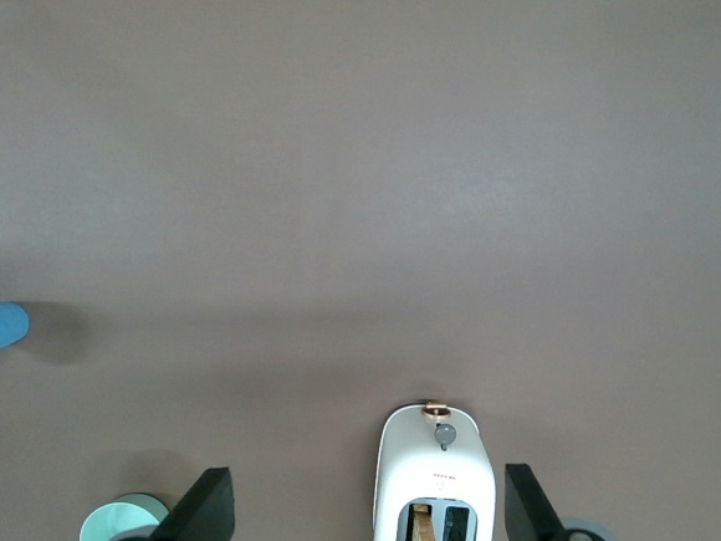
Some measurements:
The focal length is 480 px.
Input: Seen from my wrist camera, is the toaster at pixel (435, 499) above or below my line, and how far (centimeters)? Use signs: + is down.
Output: 20.4
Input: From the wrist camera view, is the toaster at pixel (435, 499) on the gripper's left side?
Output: No.
